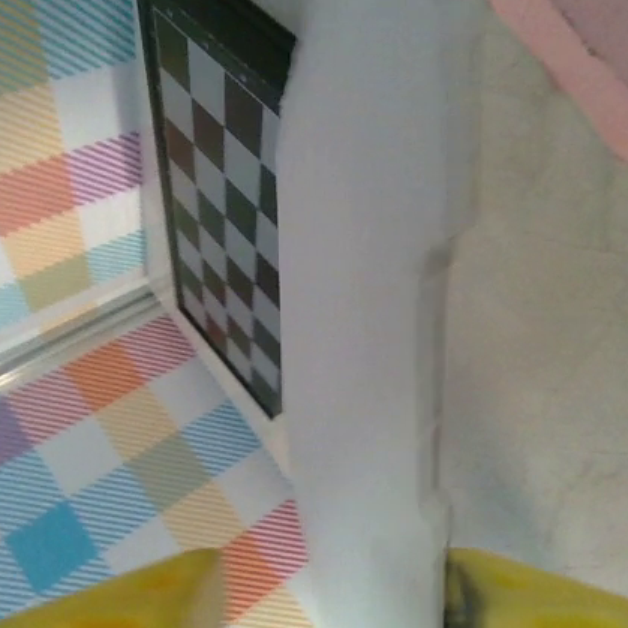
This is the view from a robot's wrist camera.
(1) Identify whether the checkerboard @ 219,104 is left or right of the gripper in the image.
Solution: Left
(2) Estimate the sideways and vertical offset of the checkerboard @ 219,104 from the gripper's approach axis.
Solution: Left 6.8 centimeters / up 5.2 centimeters
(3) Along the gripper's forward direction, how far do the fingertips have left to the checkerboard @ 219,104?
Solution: 33.9 centimeters
